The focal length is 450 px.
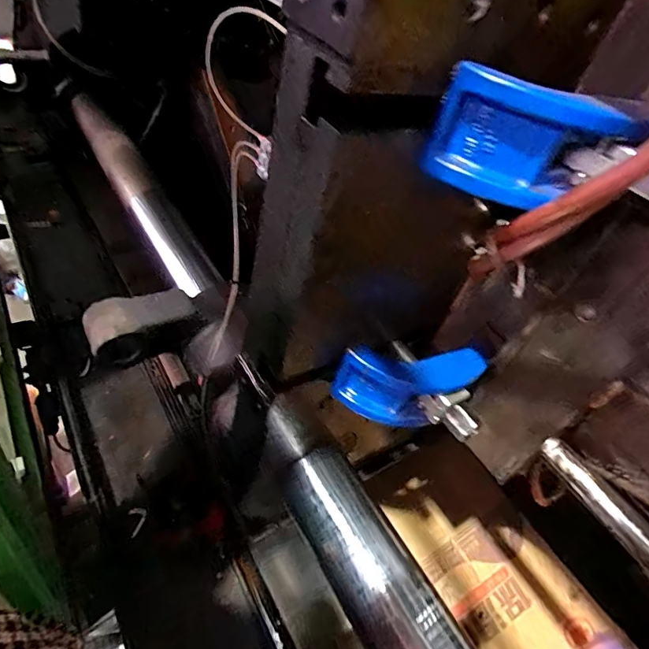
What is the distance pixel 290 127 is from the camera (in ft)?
1.066

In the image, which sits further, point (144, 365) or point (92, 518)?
point (144, 365)

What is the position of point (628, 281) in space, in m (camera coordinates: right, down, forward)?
(0.269, -0.038, 0.394)

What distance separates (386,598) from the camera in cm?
54.4

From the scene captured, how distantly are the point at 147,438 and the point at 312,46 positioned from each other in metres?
0.782

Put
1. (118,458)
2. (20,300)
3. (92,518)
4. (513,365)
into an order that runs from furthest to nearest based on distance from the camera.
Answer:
(20,300), (118,458), (92,518), (513,365)

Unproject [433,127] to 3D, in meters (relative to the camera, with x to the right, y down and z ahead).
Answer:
(0.078, -0.140, 0.315)

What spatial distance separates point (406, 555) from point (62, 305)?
0.892 m

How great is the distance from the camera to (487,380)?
21.65 inches

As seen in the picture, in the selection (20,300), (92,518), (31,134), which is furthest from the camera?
(20,300)

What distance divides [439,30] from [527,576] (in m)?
1.207

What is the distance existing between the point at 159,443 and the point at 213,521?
18.8cm

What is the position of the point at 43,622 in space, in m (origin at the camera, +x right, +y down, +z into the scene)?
(-0.191, 0.203, 0.309)

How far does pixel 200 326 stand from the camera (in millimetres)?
723

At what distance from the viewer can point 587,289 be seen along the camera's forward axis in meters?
0.423

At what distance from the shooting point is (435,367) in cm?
48.4

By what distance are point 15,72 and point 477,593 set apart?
1.856 meters

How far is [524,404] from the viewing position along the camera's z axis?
1.694 feet

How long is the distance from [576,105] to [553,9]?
9.3 centimetres

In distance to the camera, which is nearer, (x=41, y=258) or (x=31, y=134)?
(x=41, y=258)

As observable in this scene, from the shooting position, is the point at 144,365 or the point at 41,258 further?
the point at 41,258

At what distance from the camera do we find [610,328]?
1.361 feet

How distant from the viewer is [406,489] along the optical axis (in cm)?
121.8
